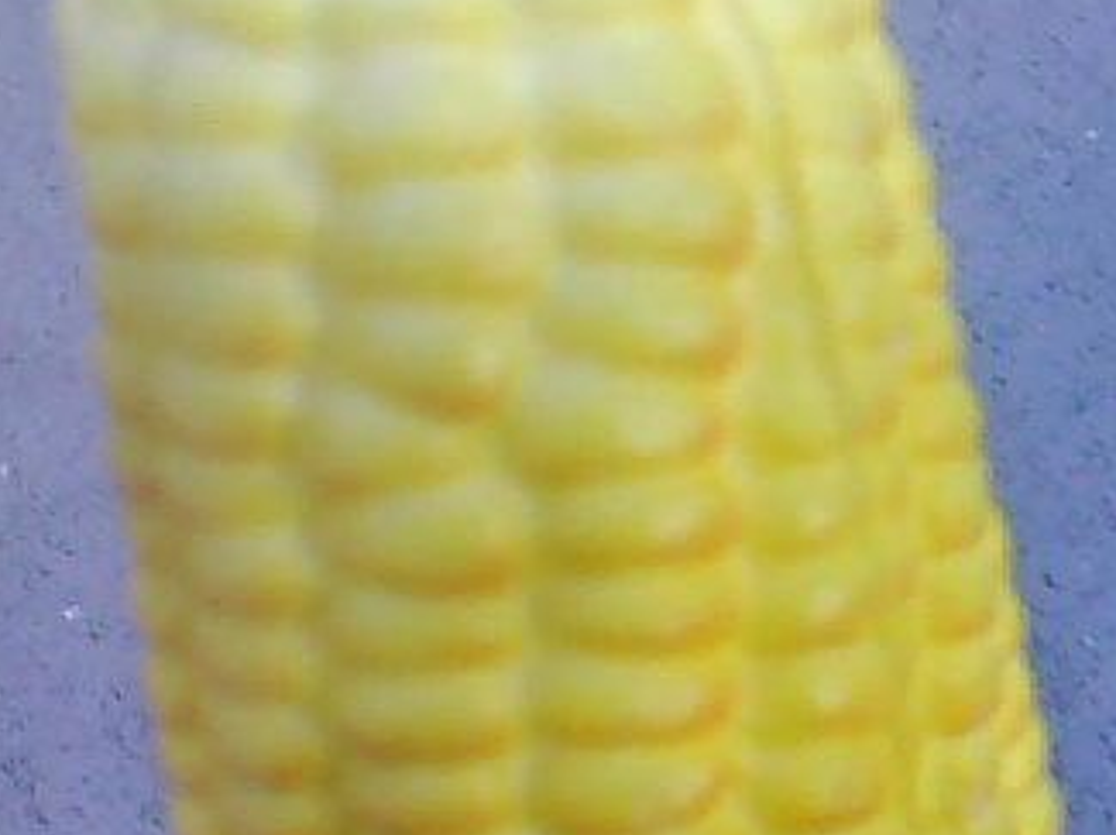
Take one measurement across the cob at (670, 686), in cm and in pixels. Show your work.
True span: about 4.4 cm
Endpoints: (166, 764), (1021, 632)
Apparent span = sqrt((1021 - 166)^2 + (764 - 632)^2) = 865 px
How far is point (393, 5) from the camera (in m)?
0.07
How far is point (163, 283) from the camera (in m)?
0.07
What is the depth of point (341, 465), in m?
0.07
